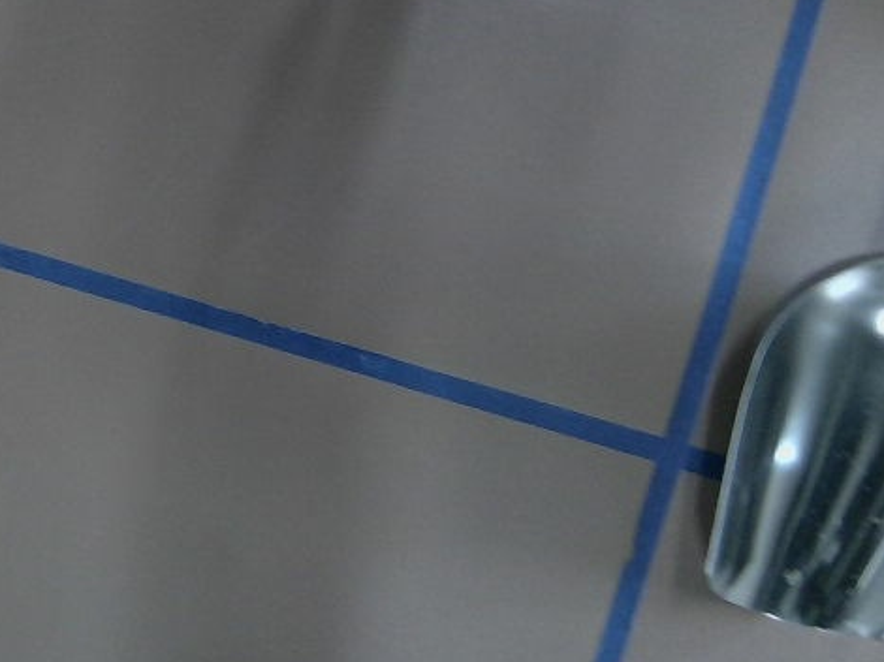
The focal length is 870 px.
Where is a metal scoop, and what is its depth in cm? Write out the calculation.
Location: (817, 520)
Opposite edges: (812, 286), (812, 625)
Span in pixels = 625 - 286 = 339 px
Real span ≈ 12.7 cm
Distance = focal length · real span / span in pixels = 870 · 12.7 / 339 = 32.6 cm
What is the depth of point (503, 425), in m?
0.349
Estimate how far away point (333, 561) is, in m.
0.353
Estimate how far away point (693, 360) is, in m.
0.343
